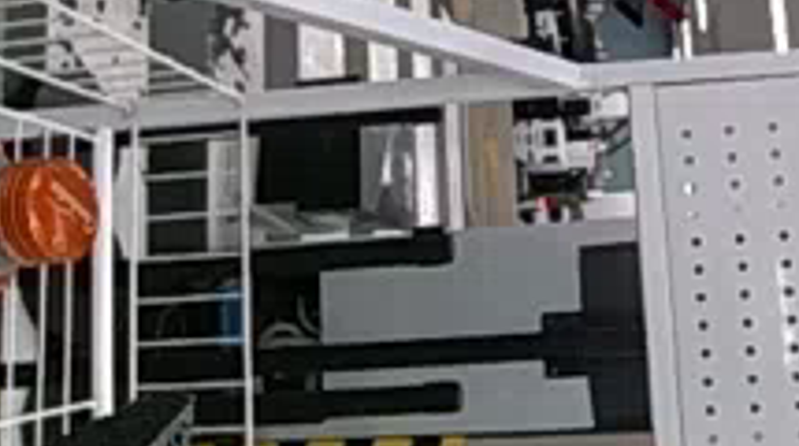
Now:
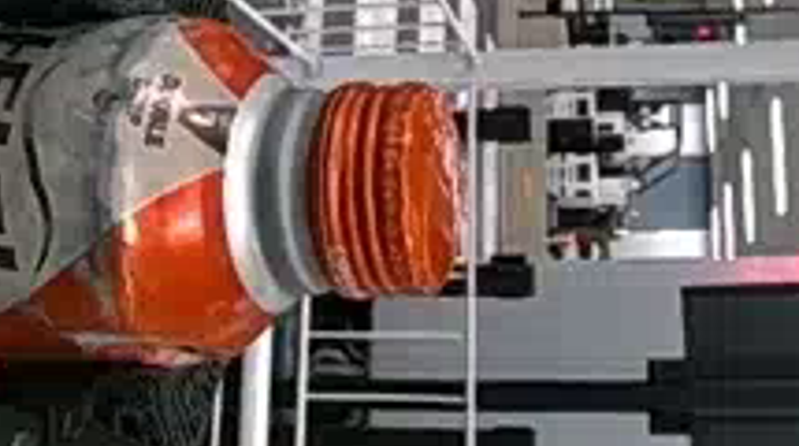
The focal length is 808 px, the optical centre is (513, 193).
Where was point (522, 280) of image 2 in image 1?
[442, 249]
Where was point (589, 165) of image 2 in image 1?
[555, 130]
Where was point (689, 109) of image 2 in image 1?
hidden
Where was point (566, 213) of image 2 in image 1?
[538, 179]
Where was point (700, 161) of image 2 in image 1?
hidden
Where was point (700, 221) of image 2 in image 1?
hidden
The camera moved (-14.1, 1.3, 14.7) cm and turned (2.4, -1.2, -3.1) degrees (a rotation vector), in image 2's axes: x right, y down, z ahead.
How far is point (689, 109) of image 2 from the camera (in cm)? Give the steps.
In image 1: hidden, so can't triangulate
Depth ≈ 810.4 cm
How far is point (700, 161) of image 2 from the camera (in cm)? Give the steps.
In image 1: hidden, so can't triangulate
Depth ≈ 798.2 cm
